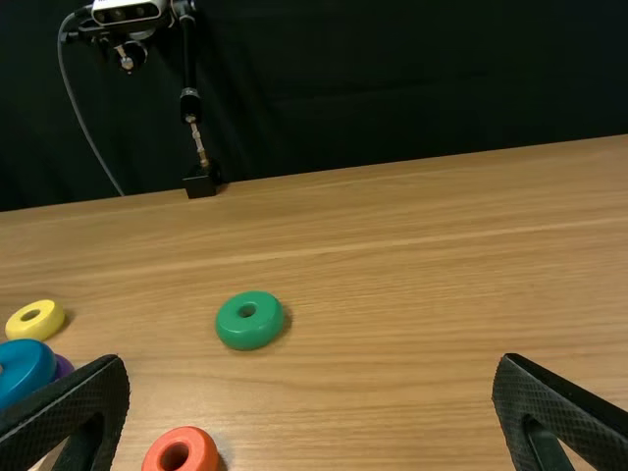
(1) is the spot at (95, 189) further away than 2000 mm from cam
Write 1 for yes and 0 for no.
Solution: 0
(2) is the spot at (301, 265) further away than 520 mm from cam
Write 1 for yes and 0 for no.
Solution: 0
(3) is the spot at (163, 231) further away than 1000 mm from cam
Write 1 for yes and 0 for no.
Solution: 0
